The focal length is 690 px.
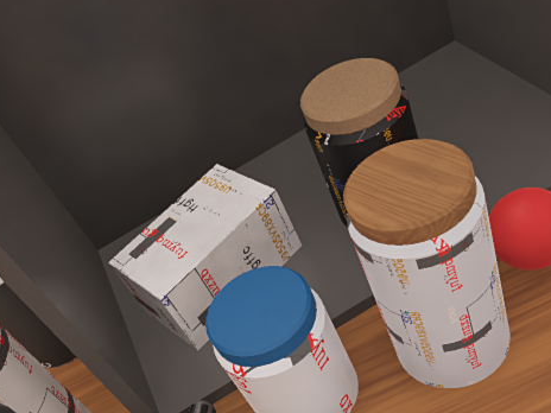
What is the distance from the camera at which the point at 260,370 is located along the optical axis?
0.394m

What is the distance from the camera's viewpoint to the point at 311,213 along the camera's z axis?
591 mm

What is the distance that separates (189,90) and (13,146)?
0.154m

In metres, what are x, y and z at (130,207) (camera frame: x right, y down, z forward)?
(-0.135, 0.001, 0.648)

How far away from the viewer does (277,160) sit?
66.0 centimetres

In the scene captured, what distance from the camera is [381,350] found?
0.480 m

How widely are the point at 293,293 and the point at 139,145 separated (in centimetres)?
27.3

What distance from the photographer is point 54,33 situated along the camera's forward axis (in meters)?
0.544

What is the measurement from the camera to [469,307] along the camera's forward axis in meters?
0.385

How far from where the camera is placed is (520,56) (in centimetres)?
60.5

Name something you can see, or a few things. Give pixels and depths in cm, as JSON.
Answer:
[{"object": "box", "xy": [204, 249], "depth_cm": 50.3}, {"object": "ball", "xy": [531, 228], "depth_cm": 44.9}, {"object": "jar", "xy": [283, 353], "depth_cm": 38.7}]

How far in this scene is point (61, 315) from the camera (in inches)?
15.84

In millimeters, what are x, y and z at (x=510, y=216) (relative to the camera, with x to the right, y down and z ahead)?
(154, 7, 458)
